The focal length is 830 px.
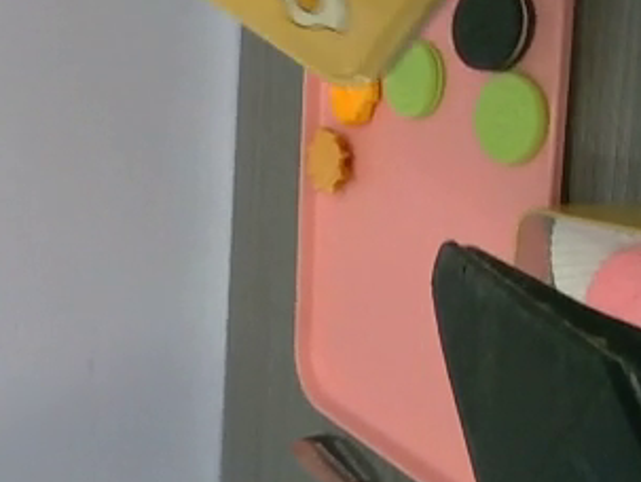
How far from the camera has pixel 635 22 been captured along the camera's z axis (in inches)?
13.96

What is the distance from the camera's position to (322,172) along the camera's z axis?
0.541 metres

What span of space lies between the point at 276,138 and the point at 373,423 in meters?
0.217

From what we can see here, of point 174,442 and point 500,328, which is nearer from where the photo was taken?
point 500,328

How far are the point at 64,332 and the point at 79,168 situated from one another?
0.139 meters

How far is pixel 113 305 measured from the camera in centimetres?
69.4

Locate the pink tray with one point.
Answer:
(422, 277)

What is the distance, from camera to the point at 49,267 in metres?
0.657

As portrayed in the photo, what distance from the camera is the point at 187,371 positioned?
2.458 feet

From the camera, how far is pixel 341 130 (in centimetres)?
54.0

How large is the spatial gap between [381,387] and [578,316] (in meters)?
0.426

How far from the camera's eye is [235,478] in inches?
28.84

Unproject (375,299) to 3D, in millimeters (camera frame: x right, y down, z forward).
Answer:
(32, 35, 527)

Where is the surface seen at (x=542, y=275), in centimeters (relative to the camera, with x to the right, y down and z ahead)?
(9.5, 1.4, 38.0)

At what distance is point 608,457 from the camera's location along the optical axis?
9.4cm

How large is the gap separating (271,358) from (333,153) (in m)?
0.199

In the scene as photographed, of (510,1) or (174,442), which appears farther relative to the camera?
(174,442)

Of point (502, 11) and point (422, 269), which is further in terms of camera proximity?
point (422, 269)
